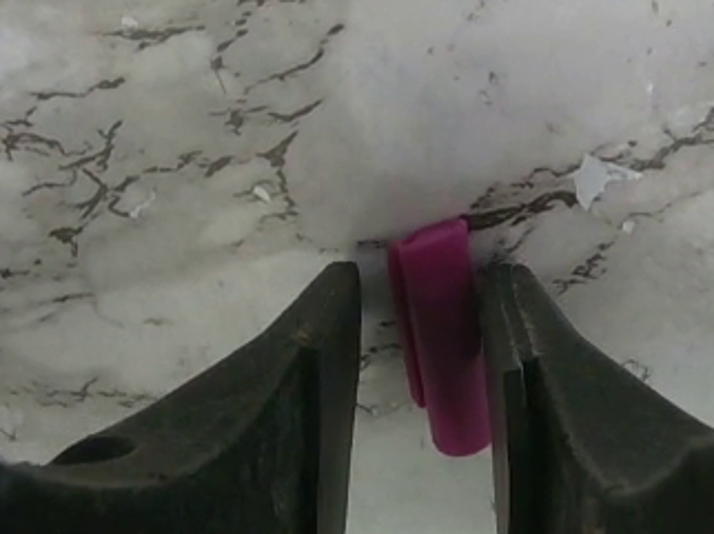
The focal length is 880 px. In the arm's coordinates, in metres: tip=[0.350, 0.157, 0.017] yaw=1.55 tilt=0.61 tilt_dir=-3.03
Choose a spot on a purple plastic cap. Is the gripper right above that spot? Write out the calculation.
Purple plastic cap: pixel (431, 278)
Going straight down, the gripper lands at: (423, 279)
Offset right in the image ≈ 0.002 m
Offset up in the image ≈ 0.001 m
Image right, in the arm's axes = (cos(yaw), sin(yaw)) = (cos(1.55), sin(1.55)) = (0.021, 1.000)
Image up, in the arm's axes = (-sin(yaw), cos(yaw)) = (-1.000, 0.021)
Move = offset right × image right + offset up × image up = 0.002 × (0.021, 1.000) + 0.001 × (-1.000, 0.021) = (-0.001, 0.002) m
Target = tip + move = (0.350, 0.157) + (-0.001, 0.002) = (0.349, 0.159) m
Distance to move = √((-0.001)² + 0.002²) = 0.002 m
Lined up (within 0.02 m)? 0.002 < 0.02, so yes
